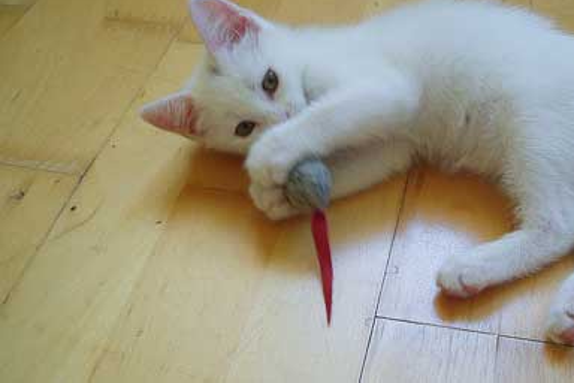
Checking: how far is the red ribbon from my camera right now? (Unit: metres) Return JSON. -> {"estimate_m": 0.548}
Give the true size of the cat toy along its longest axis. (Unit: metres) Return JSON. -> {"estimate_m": 0.093}
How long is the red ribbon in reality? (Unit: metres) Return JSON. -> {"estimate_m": 0.066}
